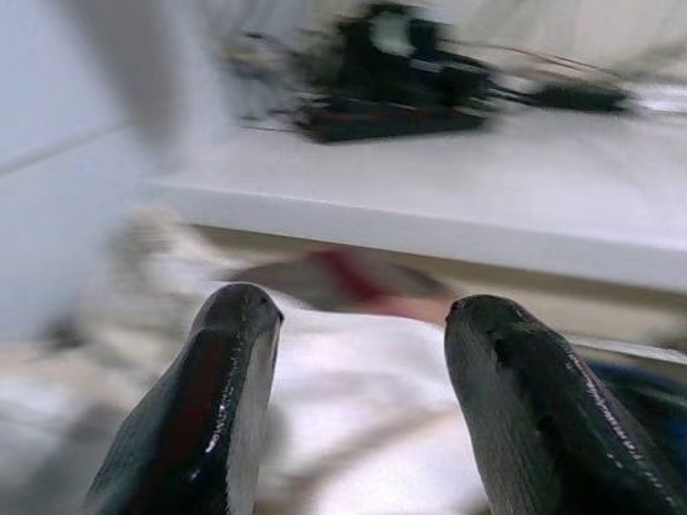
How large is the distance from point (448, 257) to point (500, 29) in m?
0.601

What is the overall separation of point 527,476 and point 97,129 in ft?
1.280

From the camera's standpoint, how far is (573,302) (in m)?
0.434

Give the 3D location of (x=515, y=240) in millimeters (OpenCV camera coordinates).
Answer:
(136, -13, 415)

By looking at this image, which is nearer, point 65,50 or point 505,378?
point 505,378

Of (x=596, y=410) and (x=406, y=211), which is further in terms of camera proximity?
(x=406, y=211)

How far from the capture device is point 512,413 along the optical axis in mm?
72

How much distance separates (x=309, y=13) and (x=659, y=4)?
56.4 cm

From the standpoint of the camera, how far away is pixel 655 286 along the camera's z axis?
1.365 ft

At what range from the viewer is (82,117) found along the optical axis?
14.04 inches

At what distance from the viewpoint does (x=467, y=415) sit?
94 mm

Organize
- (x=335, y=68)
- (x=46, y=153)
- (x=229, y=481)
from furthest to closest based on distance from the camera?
1. (x=335, y=68)
2. (x=46, y=153)
3. (x=229, y=481)

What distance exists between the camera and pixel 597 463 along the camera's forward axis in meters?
0.058

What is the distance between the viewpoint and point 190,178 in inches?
18.22

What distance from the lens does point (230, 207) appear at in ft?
1.471

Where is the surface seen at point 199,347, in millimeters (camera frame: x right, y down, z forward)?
(-21, 13, 72)

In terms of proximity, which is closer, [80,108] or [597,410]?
[597,410]

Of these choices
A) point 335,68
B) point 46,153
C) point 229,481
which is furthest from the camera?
point 335,68

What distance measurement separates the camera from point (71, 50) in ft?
1.125

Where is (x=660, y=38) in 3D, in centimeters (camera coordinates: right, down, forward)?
(51.8, -35.8, 86.7)

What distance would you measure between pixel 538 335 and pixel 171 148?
463 millimetres

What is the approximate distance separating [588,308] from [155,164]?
1.289ft
